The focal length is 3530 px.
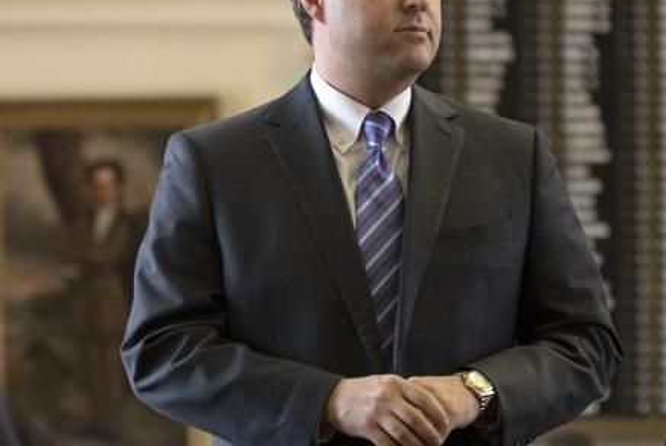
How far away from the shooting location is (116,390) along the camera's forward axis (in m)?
18.8

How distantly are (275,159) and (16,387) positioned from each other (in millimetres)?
13470

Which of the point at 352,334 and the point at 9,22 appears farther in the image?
the point at 9,22

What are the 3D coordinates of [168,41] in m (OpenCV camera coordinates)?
(-0.89, -0.98, 19.16)

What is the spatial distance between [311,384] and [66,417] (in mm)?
13886

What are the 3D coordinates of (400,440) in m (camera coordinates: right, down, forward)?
(0.09, 0.30, 4.84)

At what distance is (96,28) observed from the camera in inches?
752

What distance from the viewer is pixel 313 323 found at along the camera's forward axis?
17.4 ft

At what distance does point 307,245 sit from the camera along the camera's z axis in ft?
17.5

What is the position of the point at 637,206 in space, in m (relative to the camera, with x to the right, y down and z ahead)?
(1.56, -0.09, 18.09)

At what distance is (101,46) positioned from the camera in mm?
19136

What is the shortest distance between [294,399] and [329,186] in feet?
1.77

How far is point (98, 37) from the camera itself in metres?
19.1

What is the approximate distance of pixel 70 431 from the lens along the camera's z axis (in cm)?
1879

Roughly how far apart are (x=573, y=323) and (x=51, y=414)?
529 inches

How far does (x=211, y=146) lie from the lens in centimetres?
549

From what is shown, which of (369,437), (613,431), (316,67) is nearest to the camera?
(369,437)

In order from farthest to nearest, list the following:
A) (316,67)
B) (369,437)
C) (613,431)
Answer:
1. (613,431)
2. (316,67)
3. (369,437)

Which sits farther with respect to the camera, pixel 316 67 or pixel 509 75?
pixel 509 75

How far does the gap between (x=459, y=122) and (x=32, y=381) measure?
13.3m

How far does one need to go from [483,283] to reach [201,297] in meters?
0.44

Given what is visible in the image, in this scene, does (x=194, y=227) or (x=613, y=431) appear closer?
(x=194, y=227)

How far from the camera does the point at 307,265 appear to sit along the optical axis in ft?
17.4
